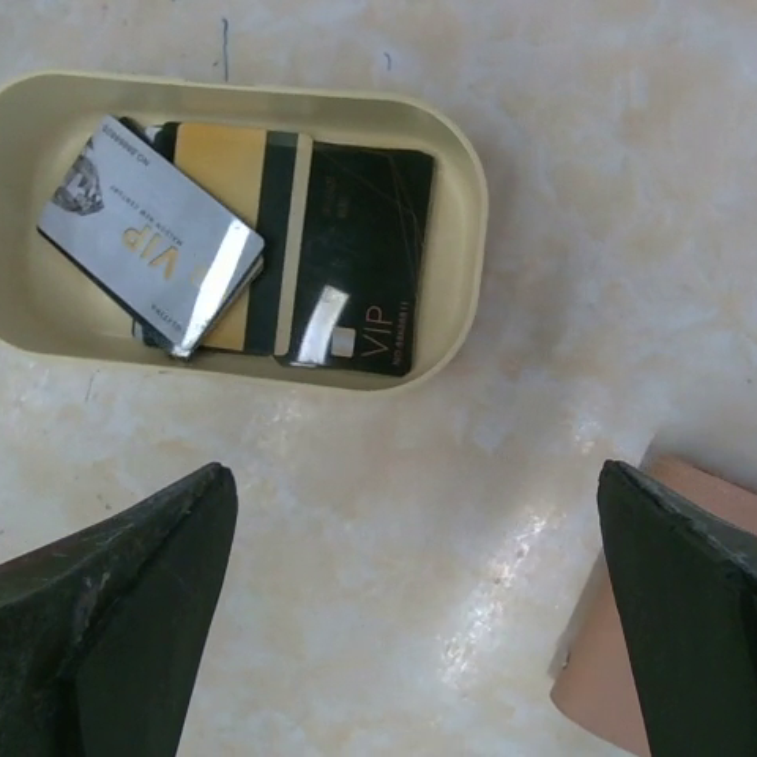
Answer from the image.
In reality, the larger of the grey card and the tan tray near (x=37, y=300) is the tan tray.
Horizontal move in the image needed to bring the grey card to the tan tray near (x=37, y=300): left.
